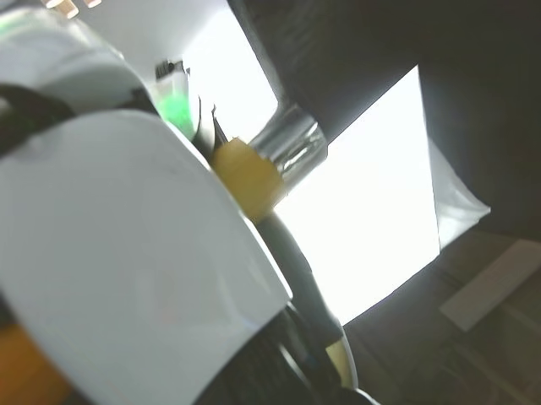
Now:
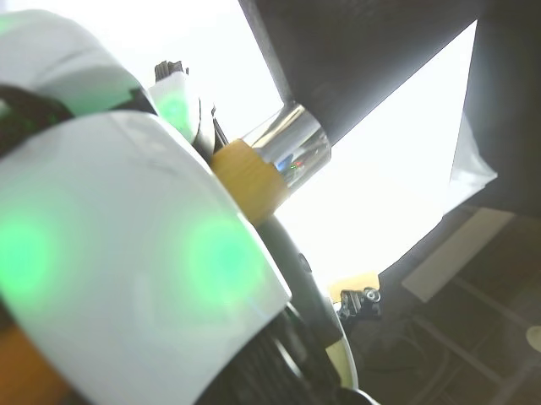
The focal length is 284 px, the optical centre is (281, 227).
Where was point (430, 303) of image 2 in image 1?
[472, 332]
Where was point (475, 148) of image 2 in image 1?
[460, 184]
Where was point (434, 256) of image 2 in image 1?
[477, 281]
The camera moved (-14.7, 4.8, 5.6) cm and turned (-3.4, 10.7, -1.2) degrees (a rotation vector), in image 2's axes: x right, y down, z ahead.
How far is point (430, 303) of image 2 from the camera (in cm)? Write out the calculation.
Same point in image 1: (472, 332)
Lens distortion: too large to triangulate
Estimated depth ≈ 174.0 cm
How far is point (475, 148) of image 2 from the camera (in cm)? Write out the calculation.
Same point in image 1: (460, 184)
Lens distortion: too large to triangulate
Estimated depth ≈ 58.6 cm
